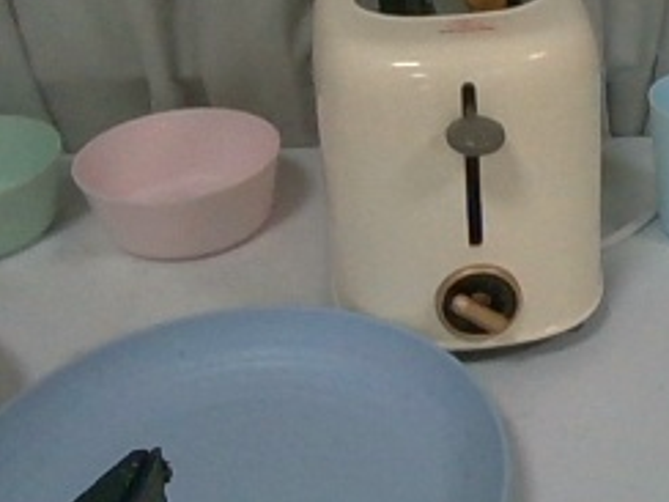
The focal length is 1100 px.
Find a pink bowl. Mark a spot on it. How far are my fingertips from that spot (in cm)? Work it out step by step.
Where the fingertips would meet: at (566, 456), depth ≈ 10.0 cm
Pink bowl: at (196, 157), depth ≈ 68.3 cm
Ahead = object depth − fingertip depth = 68.3 − 10.0 = 58.3 cm
Right of the fingertips ≈ -18.6 cm
Down from the fingertips ≈ -5.6 cm
Distance = √(ahead² + right² + down²) = √(58.3² + (-18.6)² + (-5.6)²) = 61.5 cm
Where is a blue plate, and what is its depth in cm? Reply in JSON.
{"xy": [335, 451], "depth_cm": 47.7}
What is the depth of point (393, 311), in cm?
51.6
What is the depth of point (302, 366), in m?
0.52
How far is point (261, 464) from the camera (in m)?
0.47
